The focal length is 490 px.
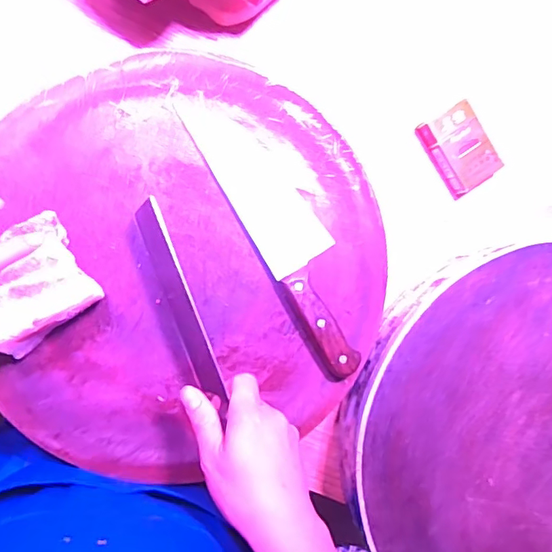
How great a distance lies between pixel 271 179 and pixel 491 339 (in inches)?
10.28

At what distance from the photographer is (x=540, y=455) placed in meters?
0.491

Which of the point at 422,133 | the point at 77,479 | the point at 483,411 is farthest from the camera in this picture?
the point at 422,133

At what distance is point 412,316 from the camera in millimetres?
462

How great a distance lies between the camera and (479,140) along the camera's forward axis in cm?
52.3

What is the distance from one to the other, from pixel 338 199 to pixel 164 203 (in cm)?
16.8

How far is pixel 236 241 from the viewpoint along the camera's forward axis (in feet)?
1.549

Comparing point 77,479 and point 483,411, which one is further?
point 483,411

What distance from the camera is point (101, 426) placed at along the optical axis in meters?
0.451

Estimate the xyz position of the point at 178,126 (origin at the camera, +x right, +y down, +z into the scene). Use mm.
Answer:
(-91, -140, 461)

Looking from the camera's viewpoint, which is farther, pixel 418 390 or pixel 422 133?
pixel 422 133

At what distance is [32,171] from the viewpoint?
0.443 metres

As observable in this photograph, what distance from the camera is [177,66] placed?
18.06 inches

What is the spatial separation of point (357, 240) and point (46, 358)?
31.0cm

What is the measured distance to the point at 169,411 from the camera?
1.507 ft

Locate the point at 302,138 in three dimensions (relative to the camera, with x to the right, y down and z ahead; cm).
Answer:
(2.5, -13.4, 48.0)

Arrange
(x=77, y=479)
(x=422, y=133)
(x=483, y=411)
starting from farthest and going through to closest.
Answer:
(x=422, y=133) > (x=483, y=411) > (x=77, y=479)

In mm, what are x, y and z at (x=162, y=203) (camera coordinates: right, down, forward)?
(-106, -67, 461)

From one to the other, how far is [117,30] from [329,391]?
1.351ft

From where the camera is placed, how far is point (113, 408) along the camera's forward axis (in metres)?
0.453

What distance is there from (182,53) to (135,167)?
0.382 ft

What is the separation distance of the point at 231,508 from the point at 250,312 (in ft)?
0.598
